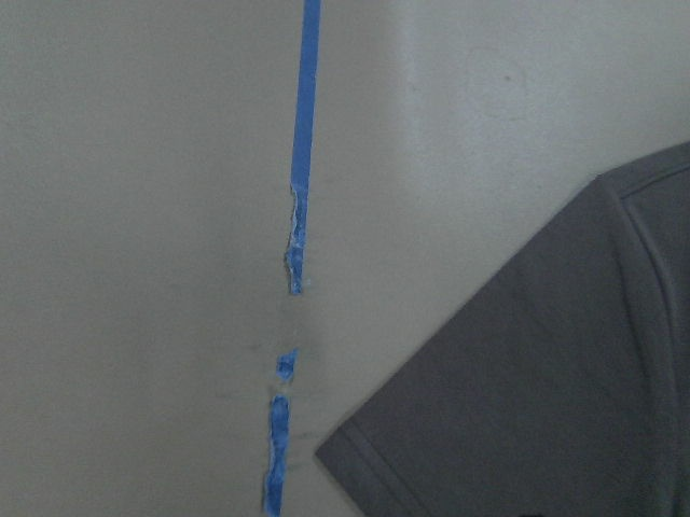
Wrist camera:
What distance is pixel (482, 441) from the camera at?
=> 9.5 in.
Does the camera see pixel (391, 18) from a shorter distance than pixel (565, 350)?
=> No.
Looking at this photo, what's the depth of pixel (102, 327)?
=> 9.3 in.
